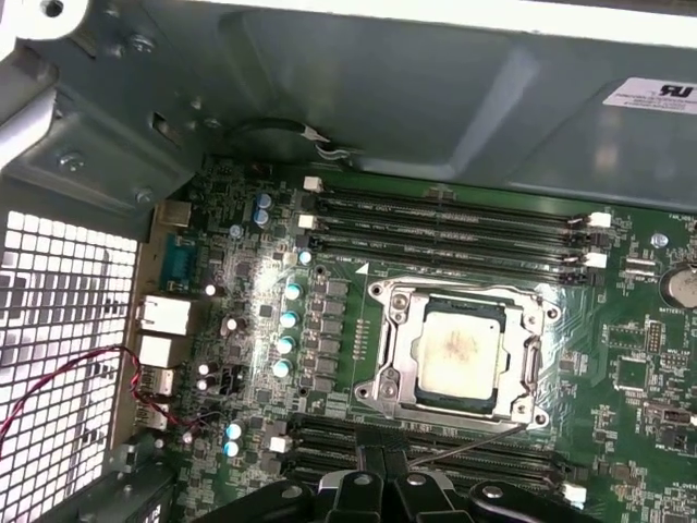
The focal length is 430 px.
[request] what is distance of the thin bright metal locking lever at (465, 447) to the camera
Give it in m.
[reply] The depth is 0.221 meters.
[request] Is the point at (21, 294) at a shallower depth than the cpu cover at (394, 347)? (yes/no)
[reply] yes
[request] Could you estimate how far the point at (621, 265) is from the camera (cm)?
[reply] I'd say 22.9 centimeters.
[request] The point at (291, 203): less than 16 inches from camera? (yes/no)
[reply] yes
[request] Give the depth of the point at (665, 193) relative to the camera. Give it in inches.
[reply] The depth is 8.2 inches.
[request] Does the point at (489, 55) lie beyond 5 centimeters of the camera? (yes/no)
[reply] yes
